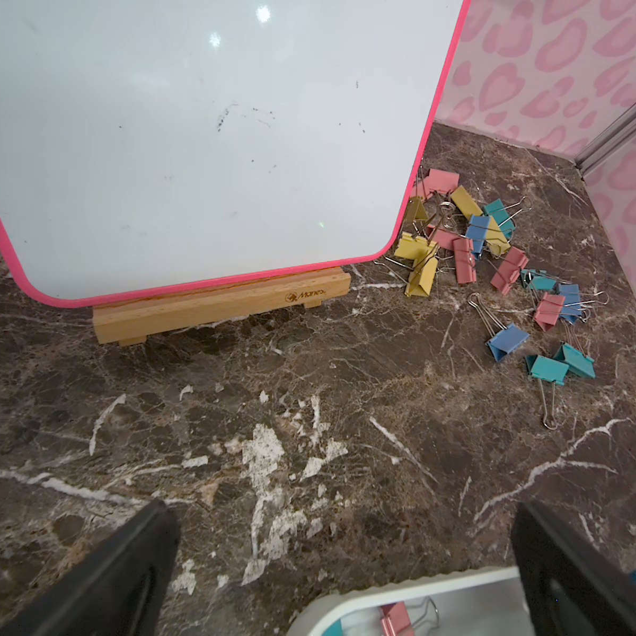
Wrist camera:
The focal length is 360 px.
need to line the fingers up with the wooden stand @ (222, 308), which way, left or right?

left

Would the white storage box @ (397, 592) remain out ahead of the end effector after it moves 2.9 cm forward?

yes

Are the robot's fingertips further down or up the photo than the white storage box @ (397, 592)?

up

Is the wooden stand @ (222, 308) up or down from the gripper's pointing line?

down

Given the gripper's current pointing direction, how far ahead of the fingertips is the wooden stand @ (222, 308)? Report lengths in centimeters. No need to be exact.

roughly 18 cm

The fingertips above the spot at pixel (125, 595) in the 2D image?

yes

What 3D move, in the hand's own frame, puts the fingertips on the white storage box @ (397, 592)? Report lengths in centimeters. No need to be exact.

right by 3 cm, then down by 16 cm, then forward by 6 cm

